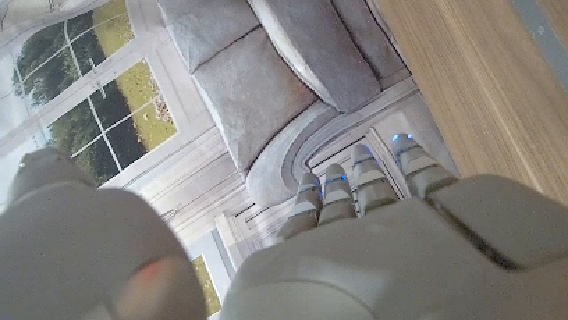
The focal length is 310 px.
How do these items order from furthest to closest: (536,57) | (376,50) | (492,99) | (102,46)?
(102,46), (376,50), (492,99), (536,57)

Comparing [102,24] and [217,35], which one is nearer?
[217,35]

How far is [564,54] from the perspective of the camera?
194 mm

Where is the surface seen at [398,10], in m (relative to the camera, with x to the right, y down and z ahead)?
(0.162, -0.194, 0.428)

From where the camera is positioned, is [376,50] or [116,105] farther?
[116,105]

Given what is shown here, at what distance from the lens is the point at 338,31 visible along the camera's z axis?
51.5 cm

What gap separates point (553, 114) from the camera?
226 mm

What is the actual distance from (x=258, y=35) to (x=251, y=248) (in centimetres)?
32.8

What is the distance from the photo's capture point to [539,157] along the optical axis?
0.262 m

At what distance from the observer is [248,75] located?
52.9 centimetres

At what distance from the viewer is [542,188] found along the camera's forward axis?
27.6 cm

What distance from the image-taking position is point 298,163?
19.34 inches

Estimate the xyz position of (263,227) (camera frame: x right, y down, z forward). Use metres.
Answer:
(-0.031, 0.095, 0.492)

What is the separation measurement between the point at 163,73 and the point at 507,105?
52.0 centimetres

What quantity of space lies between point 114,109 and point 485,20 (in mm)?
582

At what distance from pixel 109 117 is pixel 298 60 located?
0.366 m

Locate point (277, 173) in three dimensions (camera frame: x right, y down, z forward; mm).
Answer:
(-10, 18, 495)

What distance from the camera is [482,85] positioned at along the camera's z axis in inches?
11.87

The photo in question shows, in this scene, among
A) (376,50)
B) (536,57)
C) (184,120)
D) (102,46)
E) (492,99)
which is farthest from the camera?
(102,46)

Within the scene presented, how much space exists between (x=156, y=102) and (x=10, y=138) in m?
0.324

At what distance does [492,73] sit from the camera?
0.278m

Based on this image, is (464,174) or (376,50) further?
(376,50)

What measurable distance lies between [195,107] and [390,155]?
0.335 metres
